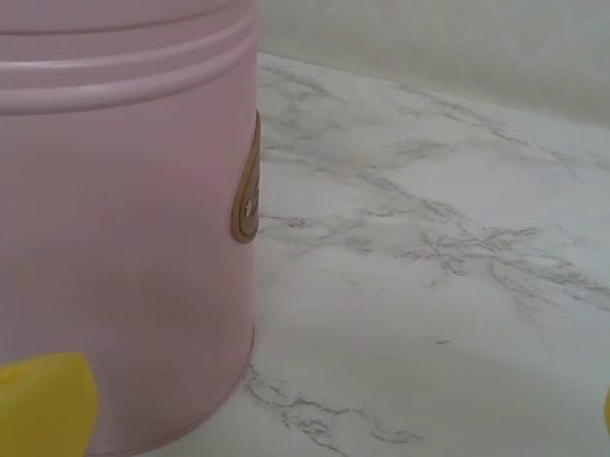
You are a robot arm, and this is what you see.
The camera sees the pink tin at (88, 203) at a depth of 0.121 m.
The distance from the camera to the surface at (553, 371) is 0.224 m.
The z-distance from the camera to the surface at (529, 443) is 0.197 m.
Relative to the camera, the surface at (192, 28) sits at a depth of 0.113 m.
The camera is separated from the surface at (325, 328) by 0.237 m.
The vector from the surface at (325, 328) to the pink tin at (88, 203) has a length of 0.140 m.
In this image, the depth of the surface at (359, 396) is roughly 0.210 m.
